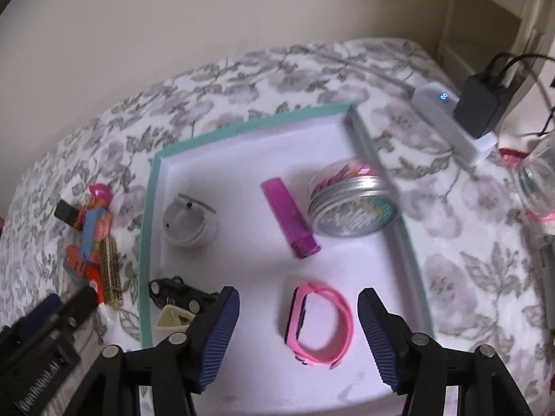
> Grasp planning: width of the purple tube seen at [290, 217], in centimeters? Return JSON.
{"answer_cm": 2}
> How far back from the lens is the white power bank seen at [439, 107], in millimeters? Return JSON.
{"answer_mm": 220}
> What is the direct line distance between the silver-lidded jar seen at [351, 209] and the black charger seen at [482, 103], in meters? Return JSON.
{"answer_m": 0.18}
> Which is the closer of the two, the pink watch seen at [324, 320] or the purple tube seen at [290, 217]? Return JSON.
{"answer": "pink watch"}
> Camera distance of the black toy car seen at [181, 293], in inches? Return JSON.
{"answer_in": 7}
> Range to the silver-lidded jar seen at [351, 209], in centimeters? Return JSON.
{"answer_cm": 16}
